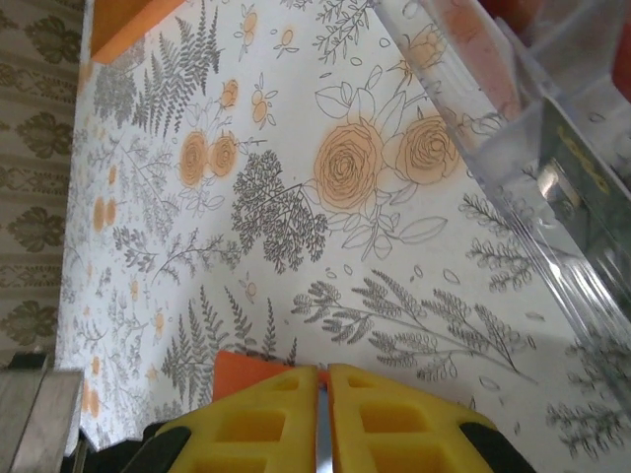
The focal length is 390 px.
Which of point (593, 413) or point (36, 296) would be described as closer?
point (593, 413)

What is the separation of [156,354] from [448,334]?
0.248 meters

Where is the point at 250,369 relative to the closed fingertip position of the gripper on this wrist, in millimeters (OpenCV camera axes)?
(-37, 36, 112)

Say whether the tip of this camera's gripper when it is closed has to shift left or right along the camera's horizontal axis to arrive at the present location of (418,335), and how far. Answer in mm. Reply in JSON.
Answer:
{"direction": "right", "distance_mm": 36}

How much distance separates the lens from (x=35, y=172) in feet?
1.850

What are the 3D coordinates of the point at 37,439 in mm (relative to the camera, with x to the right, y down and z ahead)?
(-65, 47, 88)

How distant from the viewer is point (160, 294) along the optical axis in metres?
0.304

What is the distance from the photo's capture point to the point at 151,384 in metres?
0.307

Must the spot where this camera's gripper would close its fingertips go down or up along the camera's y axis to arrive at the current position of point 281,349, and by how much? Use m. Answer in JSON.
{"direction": "down", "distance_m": 0.023}

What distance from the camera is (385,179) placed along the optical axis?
159 millimetres

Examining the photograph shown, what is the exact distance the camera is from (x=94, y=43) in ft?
1.356

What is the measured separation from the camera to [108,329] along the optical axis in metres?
0.383

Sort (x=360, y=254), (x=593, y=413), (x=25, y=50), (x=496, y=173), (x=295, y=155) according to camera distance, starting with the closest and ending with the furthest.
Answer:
1. (x=593, y=413)
2. (x=496, y=173)
3. (x=360, y=254)
4. (x=295, y=155)
5. (x=25, y=50)

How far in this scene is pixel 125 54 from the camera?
39.3cm

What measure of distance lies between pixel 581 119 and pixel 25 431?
0.167m

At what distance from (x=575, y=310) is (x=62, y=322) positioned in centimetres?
58.7

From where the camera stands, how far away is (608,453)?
103 millimetres

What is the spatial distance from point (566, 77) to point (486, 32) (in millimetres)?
34

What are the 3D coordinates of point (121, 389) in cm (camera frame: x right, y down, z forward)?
(-18.1, 14.2, 35.1)

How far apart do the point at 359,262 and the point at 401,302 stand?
26mm

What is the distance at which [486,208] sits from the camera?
130 millimetres

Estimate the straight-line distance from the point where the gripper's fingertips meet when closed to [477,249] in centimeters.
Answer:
7.2

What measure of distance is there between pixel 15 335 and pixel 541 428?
27.07 inches

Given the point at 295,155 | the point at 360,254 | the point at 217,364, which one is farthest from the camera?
the point at 217,364

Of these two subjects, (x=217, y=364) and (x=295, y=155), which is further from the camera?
(x=217, y=364)

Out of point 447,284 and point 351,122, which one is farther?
point 351,122

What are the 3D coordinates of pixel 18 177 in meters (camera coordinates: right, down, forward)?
(-0.434, -0.084, 0.549)
